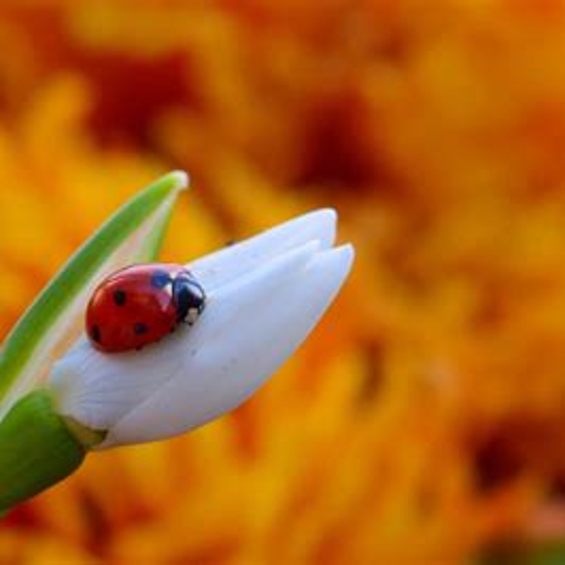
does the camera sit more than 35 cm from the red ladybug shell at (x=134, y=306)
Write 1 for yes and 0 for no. 0
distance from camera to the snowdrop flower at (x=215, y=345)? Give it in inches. 5.6 in
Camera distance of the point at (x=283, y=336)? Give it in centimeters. 14.2 cm
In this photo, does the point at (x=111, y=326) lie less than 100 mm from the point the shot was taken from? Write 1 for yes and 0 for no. 0
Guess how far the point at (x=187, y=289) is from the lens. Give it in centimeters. 14.3 cm
